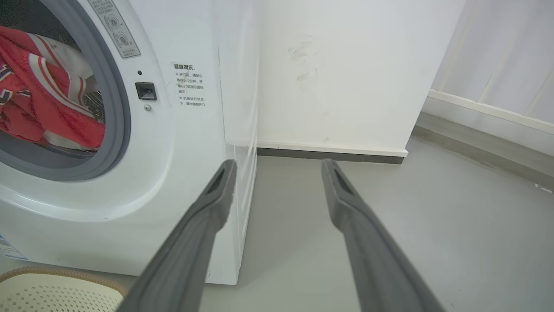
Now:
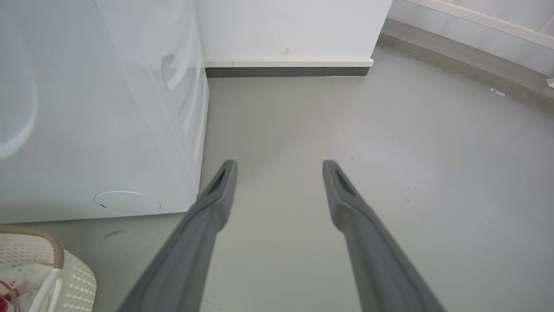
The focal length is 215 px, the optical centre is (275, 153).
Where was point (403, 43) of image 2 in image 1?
[436, 135]
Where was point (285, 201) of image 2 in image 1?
[320, 285]
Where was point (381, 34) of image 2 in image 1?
[415, 127]
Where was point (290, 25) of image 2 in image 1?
[331, 120]
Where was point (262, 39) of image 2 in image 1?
[306, 128]
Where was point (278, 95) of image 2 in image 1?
[317, 176]
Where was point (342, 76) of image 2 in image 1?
[377, 163]
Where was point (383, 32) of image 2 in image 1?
[417, 124]
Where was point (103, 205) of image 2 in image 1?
hidden
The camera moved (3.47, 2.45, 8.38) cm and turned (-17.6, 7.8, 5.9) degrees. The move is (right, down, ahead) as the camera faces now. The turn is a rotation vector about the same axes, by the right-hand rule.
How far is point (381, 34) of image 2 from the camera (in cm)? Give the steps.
Same point in image 1: (415, 127)
Lens distortion: small
Without the rotation = (415, 127) rotated by (17.6, -7.8, -5.9) degrees = (381, 46)
Shift in y = 46 - 34 = 12 px
Pixels from centre = 46 - 153 = -107 px
Depth = (focal length * move down - pixels from centre * move ahead) / shift = (215 * 2.45 - (-107) * 8.38) / 12 = (526.75 - (-896.66)) / 12 = 1423.41 / 12 = 118.6 cm
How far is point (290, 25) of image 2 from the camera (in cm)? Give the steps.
Same point in image 1: (331, 120)
Lens distortion: small
Without the rotation = (331, 120) rotated by (17.6, -7.8, -5.9) degrees = (297, 44)
Shift in y = 44 - 25 = 19 px
Pixels from centre = 44 - 153 = -109 px
Depth = (focal length * move down - pixels from centre * move ahead) / shift = (215 * 2.45 - (-109) * 8.38) / 19 = (526.75 - (-913.42)) / 19 = 1440.17 / 19 = 75.8 cm
